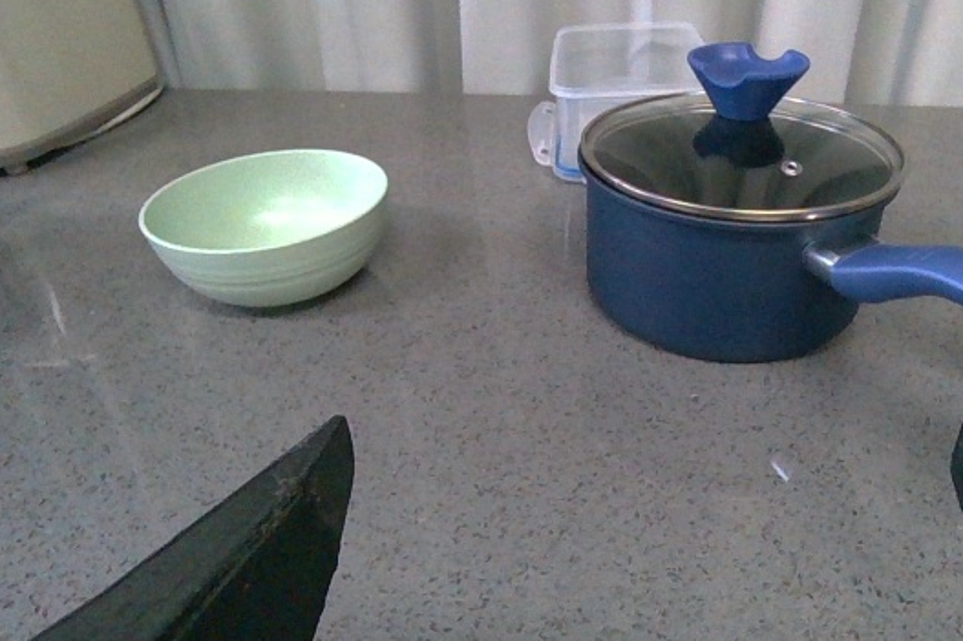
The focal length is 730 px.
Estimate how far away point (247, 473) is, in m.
0.31
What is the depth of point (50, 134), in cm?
61.3
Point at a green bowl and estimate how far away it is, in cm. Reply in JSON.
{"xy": [264, 229], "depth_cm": 47.4}
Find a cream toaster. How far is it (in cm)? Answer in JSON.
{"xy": [74, 50], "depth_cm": 63.8}
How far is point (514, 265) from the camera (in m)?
0.46
